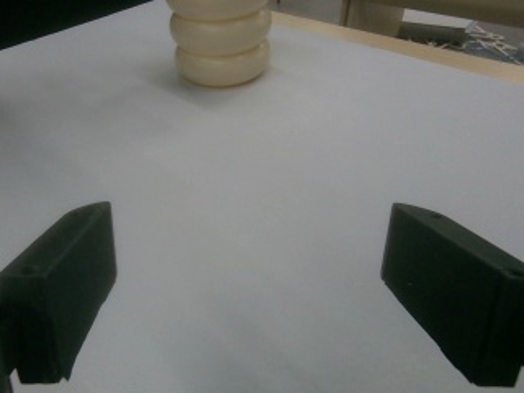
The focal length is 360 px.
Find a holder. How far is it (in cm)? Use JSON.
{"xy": [221, 41], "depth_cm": 32.7}
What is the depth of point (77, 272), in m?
0.077
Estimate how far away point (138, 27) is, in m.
0.515
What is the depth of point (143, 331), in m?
0.182
